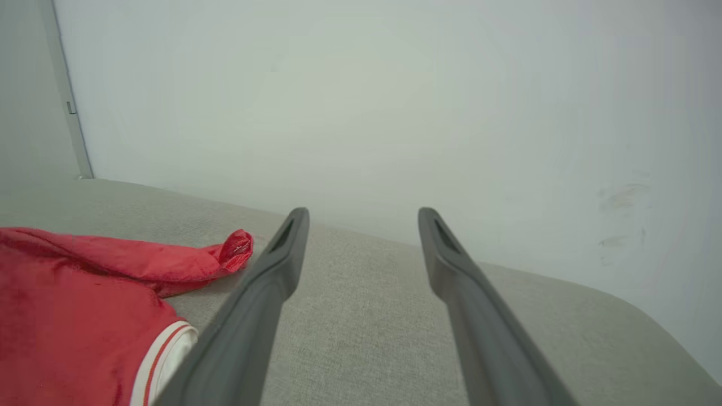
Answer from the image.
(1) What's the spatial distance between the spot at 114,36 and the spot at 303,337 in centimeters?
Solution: 87.4 cm.
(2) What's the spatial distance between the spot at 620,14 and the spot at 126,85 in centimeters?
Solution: 107.6 cm.
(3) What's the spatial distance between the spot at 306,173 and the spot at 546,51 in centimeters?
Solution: 52.7 cm.
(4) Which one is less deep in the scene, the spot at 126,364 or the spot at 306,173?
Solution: The spot at 126,364.
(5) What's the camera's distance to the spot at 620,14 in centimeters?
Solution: 42.8 cm.
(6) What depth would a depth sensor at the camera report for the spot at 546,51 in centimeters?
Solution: 47.1 cm.
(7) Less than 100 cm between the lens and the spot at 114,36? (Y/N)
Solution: Y.
